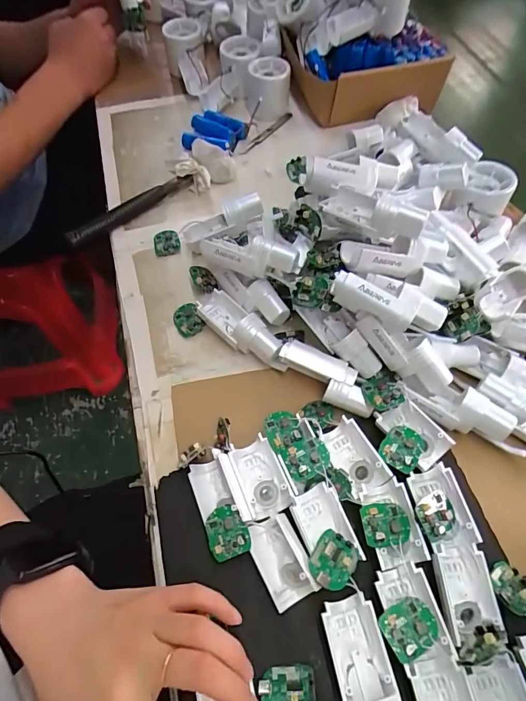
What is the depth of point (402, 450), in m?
0.316
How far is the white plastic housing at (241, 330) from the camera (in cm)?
38.8
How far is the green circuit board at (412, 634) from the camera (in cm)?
26.1
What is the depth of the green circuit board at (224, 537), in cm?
29.3
